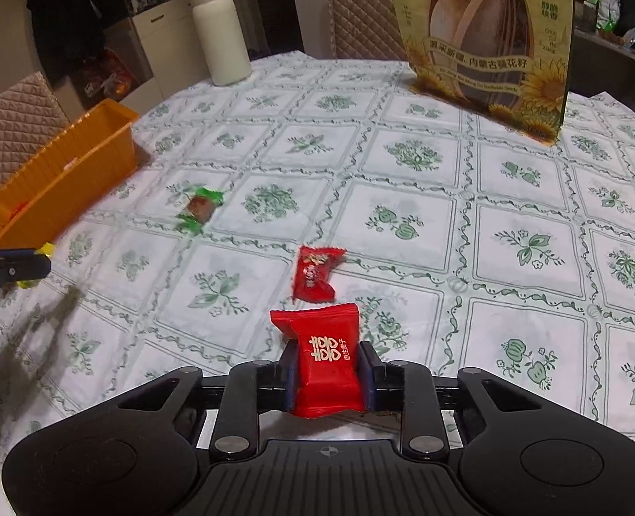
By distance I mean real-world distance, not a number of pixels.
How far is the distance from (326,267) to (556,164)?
9.65 inches

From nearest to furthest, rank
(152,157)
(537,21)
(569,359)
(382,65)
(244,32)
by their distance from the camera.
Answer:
(569,359)
(537,21)
(152,157)
(382,65)
(244,32)

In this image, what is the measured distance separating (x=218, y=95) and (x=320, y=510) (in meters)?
0.506

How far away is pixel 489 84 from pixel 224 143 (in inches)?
11.38

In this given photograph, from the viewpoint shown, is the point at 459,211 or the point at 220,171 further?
the point at 220,171

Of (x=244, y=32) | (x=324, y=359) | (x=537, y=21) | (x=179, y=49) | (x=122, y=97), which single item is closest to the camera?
(x=324, y=359)

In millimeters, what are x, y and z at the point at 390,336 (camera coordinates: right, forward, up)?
(41, 181, -44)

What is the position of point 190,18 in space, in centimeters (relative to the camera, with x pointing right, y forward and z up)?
(-96.0, 187.4, 179.1)

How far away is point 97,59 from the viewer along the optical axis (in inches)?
60.35

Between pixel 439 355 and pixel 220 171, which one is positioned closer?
pixel 439 355

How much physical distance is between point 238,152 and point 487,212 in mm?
244

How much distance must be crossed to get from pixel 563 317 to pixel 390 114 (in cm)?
26.1

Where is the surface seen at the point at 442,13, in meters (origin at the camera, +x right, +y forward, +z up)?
(0.121, 0.246, 0.244)

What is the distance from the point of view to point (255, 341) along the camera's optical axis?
0.632 ft

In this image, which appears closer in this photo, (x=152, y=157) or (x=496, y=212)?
(x=496, y=212)

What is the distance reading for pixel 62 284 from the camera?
258 millimetres

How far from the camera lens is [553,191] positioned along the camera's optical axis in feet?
0.746

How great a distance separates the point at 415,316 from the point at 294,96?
325 mm

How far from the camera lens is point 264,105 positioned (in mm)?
384

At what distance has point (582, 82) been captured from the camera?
2.471 ft

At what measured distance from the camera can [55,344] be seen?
8.46 inches

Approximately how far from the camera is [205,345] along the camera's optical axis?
0.644 ft

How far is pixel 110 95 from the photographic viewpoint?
1.671 meters
